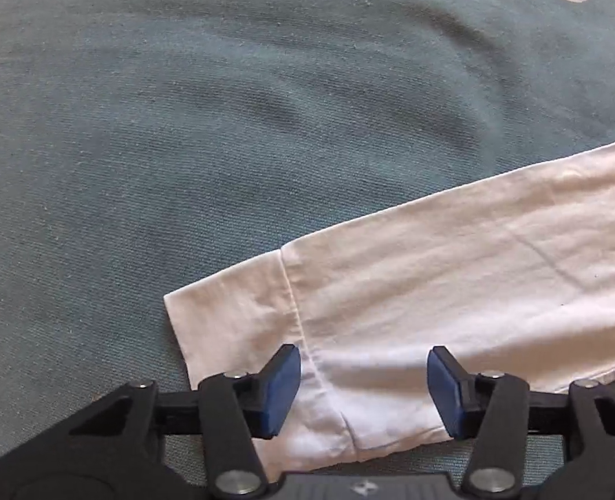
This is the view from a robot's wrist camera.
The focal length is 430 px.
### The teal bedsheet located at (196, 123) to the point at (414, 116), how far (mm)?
110

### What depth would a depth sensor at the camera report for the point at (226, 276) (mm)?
186

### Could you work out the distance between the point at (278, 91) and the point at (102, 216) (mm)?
107

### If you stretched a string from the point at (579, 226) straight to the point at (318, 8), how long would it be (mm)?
190

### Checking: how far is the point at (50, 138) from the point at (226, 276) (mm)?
133

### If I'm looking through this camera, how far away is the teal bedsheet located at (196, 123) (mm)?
205

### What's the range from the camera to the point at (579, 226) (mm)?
196

